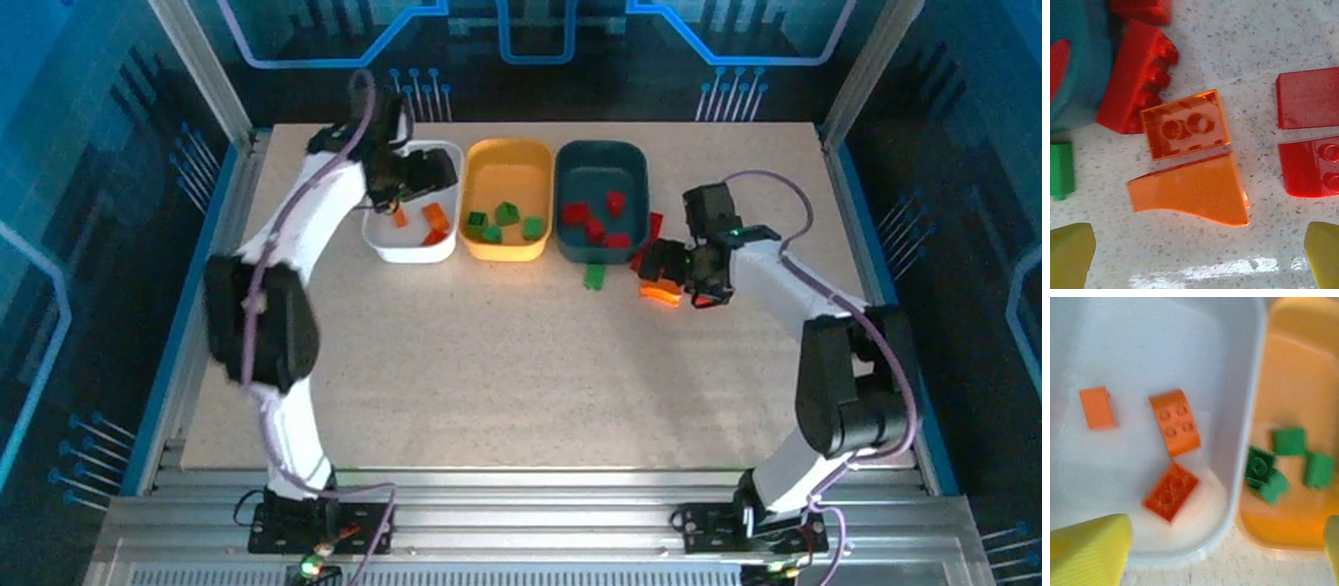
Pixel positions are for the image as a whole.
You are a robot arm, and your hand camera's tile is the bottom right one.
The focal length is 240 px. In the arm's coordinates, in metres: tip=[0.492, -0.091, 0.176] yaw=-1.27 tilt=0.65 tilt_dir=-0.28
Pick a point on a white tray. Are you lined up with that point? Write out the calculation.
White tray: at (1152, 333)
Spot straight below the gripper: (1172, 486)
Gap right in the image ≈ -0.020 m
Gap up in the image ≈ 0.147 m
Image right, in the arm's axes = (cos(yaw), sin(yaw)) = (cos(-1.27), sin(-1.27)) = (0.296, -0.955)
Image up, in the arm's axes = (-sin(yaw), cos(yaw)) = (0.955, 0.296)
Move = gap right · image right + gap up · image up = -0.020 · (0.296, -0.955) + 0.147 · (0.955, 0.296) = (0.134, 0.063) m
New position = tip + move = (0.492, -0.091) + (0.134, 0.063) = (0.626, -0.028) m
Length of the move = √(0.134² + 0.063²) = 0.148 m
Lined up (within 0.02 m)? 0.148 ≥ 0.02, so no
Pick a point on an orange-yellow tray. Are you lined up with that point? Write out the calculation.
Orange-yellow tray: at (1315, 381)
Spot straight below the gripper: (1172, 486)
Gap right in the image ≈ 0.174 m
Gap up in the image ≈ 0.120 m
Image right, in the arm's axes = (cos(yaw), sin(yaw)) = (cos(-1.27), sin(-1.27)) = (0.296, -0.955)
Image up, in the arm's axes = (-sin(yaw), cos(yaw)) = (0.955, 0.296)
Move = gap right · image right + gap up · image up = 0.174 · (0.296, -0.955) + 0.120 · (0.955, 0.296) = (0.166, -0.131) m
New position = tip + move = (0.492, -0.091) + (0.166, -0.131) = (0.658, -0.222) m
Length of the move = √(0.166² + (-0.131)²) = 0.211 m
Lined up (within 0.02 m)? 0.211 ≥ 0.02, so no
